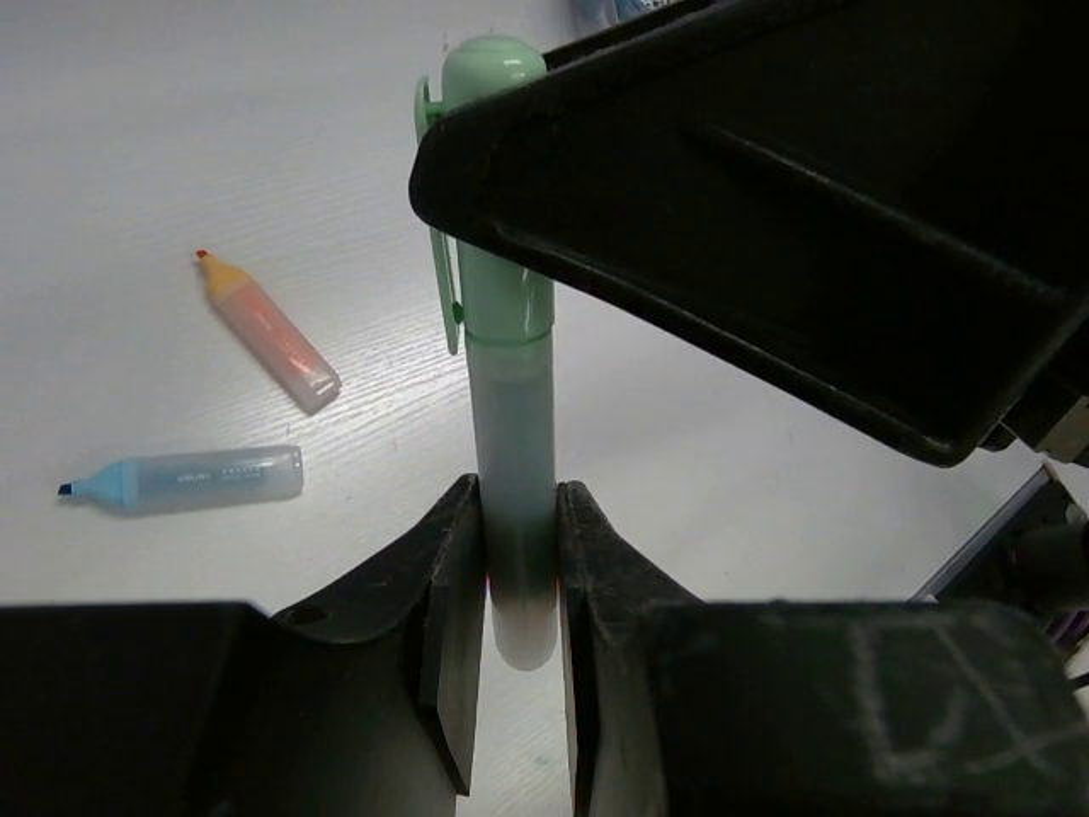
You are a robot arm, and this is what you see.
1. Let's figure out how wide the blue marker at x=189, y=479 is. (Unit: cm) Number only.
2.6
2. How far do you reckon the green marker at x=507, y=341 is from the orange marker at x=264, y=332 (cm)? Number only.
27.9
